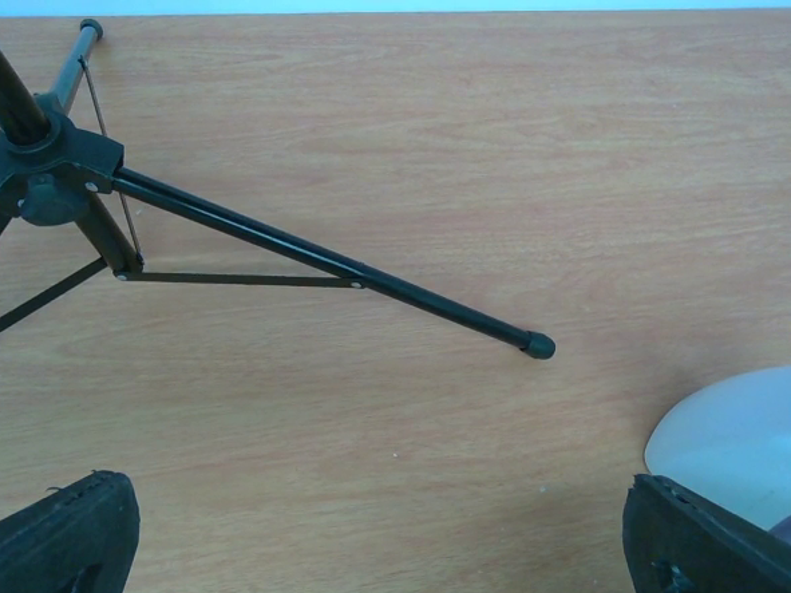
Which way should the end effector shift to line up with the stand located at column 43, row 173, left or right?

Left.

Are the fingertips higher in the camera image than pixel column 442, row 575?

Yes.

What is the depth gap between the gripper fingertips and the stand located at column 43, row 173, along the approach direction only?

16.7 cm.

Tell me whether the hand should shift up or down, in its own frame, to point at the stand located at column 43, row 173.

Up.

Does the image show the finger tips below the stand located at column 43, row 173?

Yes.

